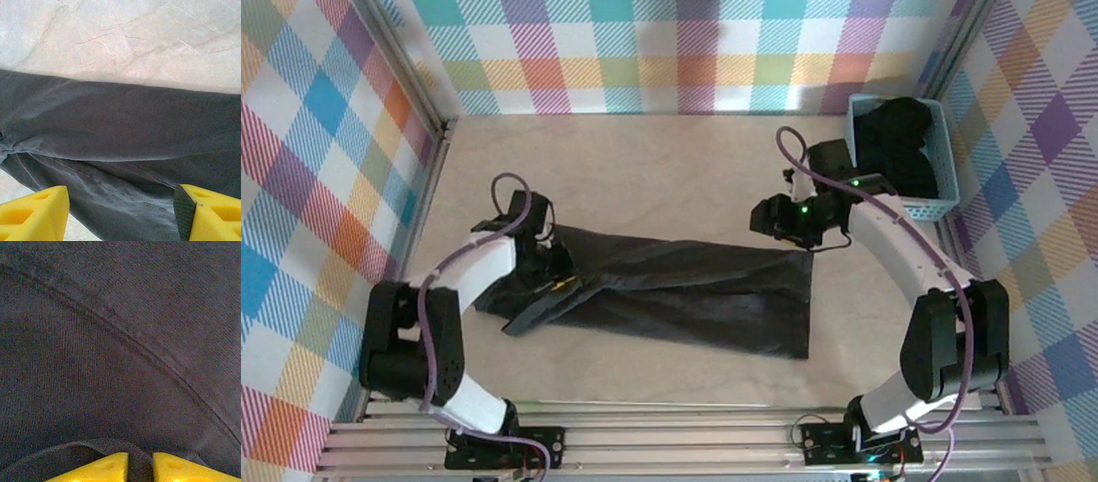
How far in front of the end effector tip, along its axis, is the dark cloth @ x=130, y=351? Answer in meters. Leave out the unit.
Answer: 0.025
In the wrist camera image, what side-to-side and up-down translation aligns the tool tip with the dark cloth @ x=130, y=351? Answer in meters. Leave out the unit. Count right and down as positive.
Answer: [-0.004, -0.038]
